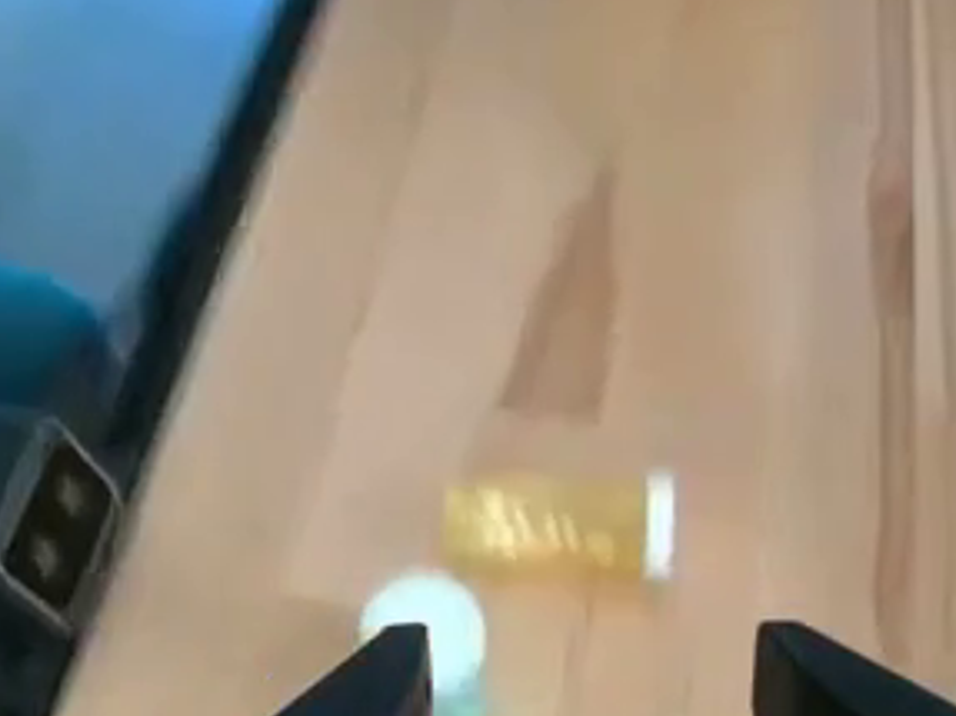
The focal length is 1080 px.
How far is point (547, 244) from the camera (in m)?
0.367
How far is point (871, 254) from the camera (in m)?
0.358
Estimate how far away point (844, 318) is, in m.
0.347
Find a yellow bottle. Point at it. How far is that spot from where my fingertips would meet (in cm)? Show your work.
Where the fingertips would meet: pixel (611, 664), depth ≈ 10.9 cm
Yellow bottle: pixel (527, 524), depth ≈ 31.3 cm
Ahead = object depth - fingertip depth = 31.3 - 10.9 = 20.4 cm
Right of the fingertips ≈ -0.4 cm
Down from the fingertips ≈ -0.6 cm
Total distance = √(ahead² + right² + down²) = √(20.4² + (-0.4)² + (-0.6)²) = 20.4 cm
